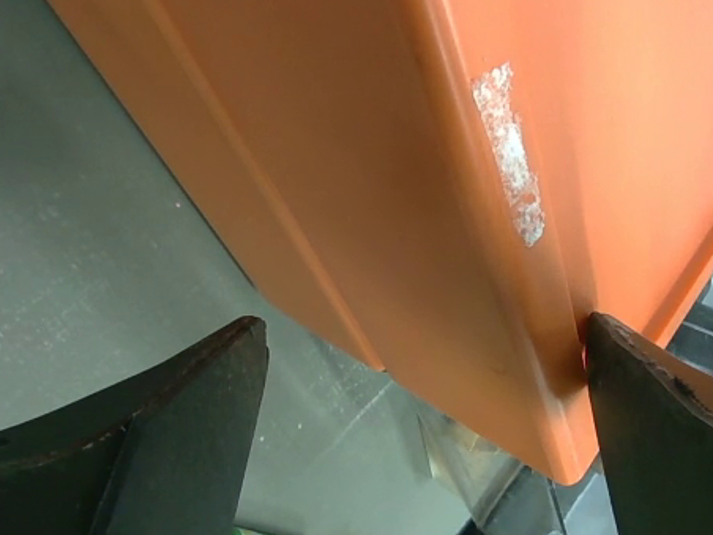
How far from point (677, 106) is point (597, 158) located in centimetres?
4.0

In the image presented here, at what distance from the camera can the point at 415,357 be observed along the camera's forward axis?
0.543 ft

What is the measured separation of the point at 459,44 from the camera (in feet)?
0.252

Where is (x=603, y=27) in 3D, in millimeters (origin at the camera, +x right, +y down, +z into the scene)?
(44, -43, 104)

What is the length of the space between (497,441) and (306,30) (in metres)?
0.124

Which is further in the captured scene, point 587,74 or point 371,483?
point 371,483

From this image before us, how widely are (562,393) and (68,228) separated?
15.5 centimetres

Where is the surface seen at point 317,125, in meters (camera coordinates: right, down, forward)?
(-0.007, -0.026, 0.111)

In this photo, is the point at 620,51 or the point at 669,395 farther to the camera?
the point at 620,51

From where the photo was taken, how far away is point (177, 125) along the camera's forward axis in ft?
0.553

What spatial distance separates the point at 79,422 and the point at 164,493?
0.017 metres

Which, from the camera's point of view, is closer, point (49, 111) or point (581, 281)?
point (581, 281)

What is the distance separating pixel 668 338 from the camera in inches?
6.69

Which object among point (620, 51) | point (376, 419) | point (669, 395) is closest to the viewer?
point (669, 395)

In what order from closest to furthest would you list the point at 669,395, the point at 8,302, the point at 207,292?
the point at 669,395
the point at 8,302
the point at 207,292

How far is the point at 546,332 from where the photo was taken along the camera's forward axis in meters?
0.117

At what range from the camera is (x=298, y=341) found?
282 millimetres

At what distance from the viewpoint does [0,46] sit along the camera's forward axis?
6.76 inches

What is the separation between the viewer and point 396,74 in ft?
0.273

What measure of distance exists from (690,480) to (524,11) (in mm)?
71

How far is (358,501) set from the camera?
13.93 inches

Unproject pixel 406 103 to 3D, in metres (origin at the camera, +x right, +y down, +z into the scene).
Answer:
(0.007, -0.023, 0.086)

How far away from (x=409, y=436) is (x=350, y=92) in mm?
304
